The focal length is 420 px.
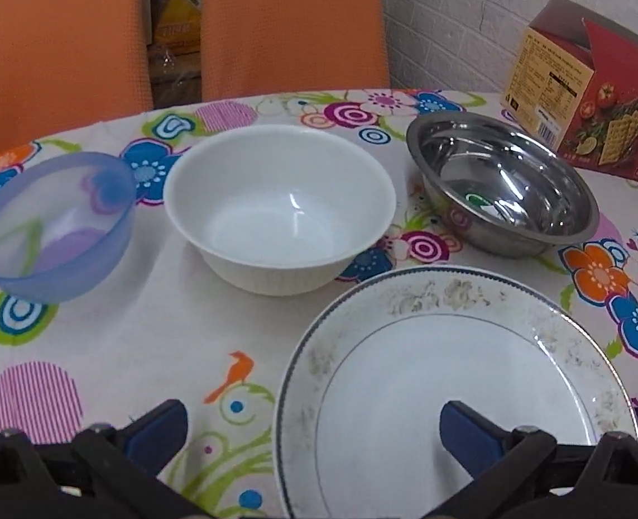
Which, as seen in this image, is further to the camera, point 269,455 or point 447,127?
point 447,127

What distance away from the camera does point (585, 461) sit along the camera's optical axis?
0.07m

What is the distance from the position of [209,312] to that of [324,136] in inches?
4.70

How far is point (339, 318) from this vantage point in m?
0.18

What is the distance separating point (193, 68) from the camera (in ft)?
2.91

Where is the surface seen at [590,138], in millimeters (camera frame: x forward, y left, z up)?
(342, -271, 129)

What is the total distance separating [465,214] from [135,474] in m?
0.21

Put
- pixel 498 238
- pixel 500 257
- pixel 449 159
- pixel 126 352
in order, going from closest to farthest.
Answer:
1. pixel 126 352
2. pixel 498 238
3. pixel 500 257
4. pixel 449 159

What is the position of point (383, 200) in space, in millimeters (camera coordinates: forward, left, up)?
(207, -32, 30)

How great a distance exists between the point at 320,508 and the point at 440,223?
0.648 feet

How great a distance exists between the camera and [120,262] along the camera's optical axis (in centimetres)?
21.8

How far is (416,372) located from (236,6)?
0.71m

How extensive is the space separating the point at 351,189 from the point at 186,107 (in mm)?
199

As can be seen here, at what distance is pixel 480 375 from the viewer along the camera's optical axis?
0.626ft

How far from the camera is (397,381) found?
187mm

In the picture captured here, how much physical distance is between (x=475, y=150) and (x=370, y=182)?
11.8 centimetres

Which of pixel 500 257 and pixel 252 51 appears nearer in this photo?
pixel 500 257

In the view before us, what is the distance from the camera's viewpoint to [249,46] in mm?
685

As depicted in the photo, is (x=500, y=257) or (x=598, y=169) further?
(x=598, y=169)

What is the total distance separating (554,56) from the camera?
1.094 feet

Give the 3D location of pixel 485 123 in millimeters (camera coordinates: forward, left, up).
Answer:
(292, -127, 108)

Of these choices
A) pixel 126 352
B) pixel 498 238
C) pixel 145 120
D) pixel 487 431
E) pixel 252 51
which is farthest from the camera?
pixel 252 51

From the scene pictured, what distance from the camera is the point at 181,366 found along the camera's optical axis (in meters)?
0.18
